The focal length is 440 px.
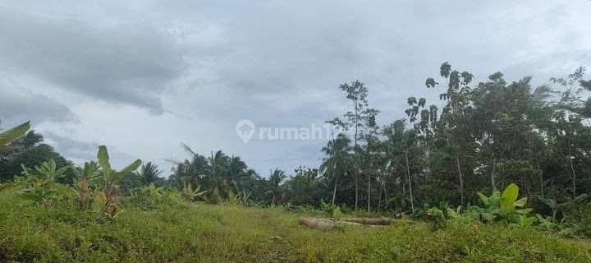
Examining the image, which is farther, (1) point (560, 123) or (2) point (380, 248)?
(1) point (560, 123)

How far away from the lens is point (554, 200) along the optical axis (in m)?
23.0

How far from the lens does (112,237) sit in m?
7.11

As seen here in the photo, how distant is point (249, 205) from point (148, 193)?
8254 millimetres

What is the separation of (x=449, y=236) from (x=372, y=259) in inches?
51.7

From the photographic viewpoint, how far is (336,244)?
25.1 ft

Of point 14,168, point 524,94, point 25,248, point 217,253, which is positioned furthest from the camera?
point 14,168

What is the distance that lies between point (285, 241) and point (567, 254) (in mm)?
4716

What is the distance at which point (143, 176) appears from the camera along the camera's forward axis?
1419 inches

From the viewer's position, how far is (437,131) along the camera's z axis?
96.9 ft

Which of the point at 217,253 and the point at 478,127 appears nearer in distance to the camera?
the point at 217,253

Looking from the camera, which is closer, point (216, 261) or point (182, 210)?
point (216, 261)

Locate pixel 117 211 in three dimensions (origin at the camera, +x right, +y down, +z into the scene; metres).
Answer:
(-3.28, 1.48, 8.11)

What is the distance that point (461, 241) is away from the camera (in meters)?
6.23

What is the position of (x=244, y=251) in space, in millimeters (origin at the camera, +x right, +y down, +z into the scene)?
(-872, 2030, 7469)

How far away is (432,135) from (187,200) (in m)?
22.2

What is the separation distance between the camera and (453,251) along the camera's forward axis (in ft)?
20.0

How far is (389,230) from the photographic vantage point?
801 cm

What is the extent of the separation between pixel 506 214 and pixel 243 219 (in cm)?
647

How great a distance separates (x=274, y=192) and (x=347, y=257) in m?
33.8

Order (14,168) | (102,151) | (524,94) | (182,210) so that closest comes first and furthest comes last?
(102,151), (182,210), (524,94), (14,168)

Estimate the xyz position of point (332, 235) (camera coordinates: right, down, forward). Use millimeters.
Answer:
(732, 2081, 8805)

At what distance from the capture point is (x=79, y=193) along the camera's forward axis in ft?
27.7
